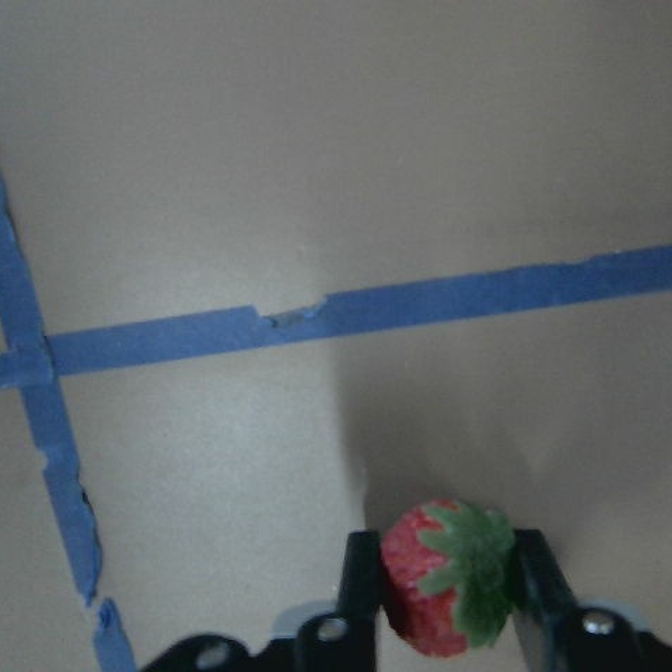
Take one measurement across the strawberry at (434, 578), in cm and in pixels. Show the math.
Real size ≈ 2.7 cm
Endpoints: (387, 578), (510, 578)
Size in pixels = 510 - 387 = 123 px
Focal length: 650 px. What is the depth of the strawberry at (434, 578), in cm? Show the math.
Depth = focal length × real size / size in pixels = 650 × 2.7 / 123 = 14.3 cm
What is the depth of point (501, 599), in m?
0.139
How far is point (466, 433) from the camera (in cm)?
15.3
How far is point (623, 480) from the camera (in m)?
0.155
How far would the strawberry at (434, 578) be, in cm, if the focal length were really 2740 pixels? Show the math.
Depth = focal length × real size / size in pixels = 2740 × 2.7 / 123 = 60.1 cm
